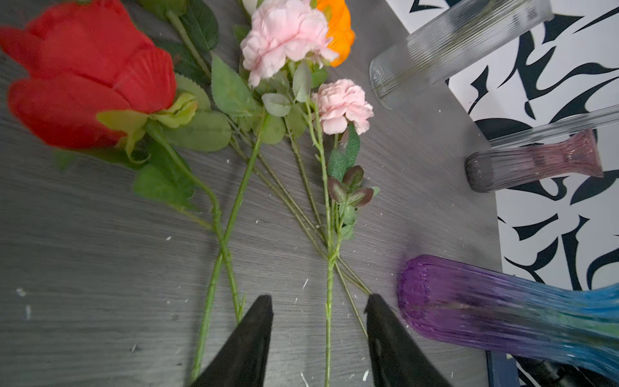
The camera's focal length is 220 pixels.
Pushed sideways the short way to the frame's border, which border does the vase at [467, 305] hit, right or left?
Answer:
right
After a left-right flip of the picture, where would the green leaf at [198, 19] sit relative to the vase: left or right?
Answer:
right
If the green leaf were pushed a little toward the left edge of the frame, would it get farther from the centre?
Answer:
yes
